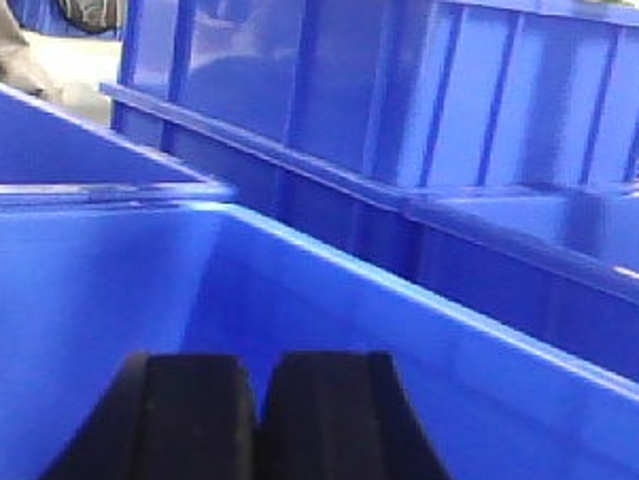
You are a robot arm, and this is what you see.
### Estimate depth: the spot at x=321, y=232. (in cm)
82.4 centimetres.

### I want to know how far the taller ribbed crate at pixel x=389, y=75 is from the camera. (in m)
About 0.776 metres.

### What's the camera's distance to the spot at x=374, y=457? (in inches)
The spot at x=374, y=457 sits about 4.0 inches away.

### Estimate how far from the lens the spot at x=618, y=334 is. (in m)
It's roughly 0.623 metres from the lens.

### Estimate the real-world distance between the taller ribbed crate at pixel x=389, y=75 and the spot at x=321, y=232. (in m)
I get 0.136 metres.

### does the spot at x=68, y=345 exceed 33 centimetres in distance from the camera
Yes

